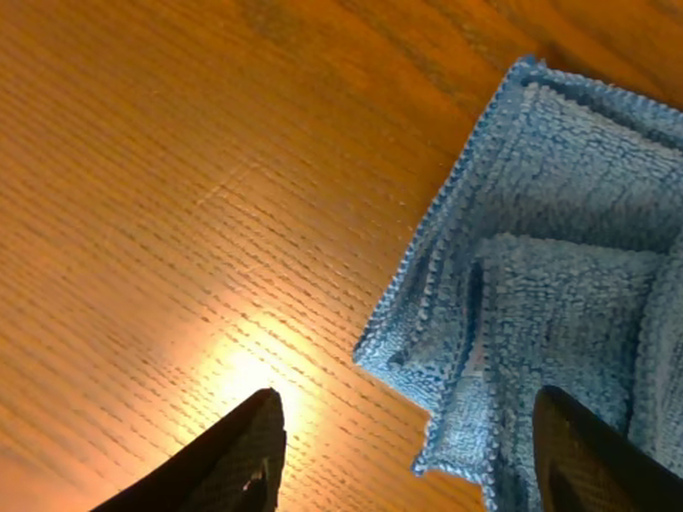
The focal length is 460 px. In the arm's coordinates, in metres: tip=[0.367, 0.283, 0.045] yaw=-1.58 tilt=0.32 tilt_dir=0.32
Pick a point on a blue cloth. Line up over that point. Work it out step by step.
Blue cloth: pixel (629, 270)
Spot straight below the gripper: (414, 368)
Error right in the image ≈ 0.052 m
Error up in the image ≈ 0.028 m
Image right, in the arm's axes = (cos(yaw), sin(yaw)) = (cos(-1.58), sin(-1.58)) = (-0.009, -1.000)
Image up, in the arm's axes = (-sin(yaw), cos(yaw)) = (1.000, -0.009)
Move = error right · image right + error up · image up = 0.052 · (-0.009, -1.000) + 0.028 · (1.000, -0.009) = (0.028, -0.052) m
New position = tip + move = (0.367, 0.283) + (0.028, -0.052) = (0.395, 0.231) m
Length of the move = √(0.028² + (-0.052)²) = 0.059 m
Lined up already (within 0.02 m)? 0.059 ≥ 0.02, so no
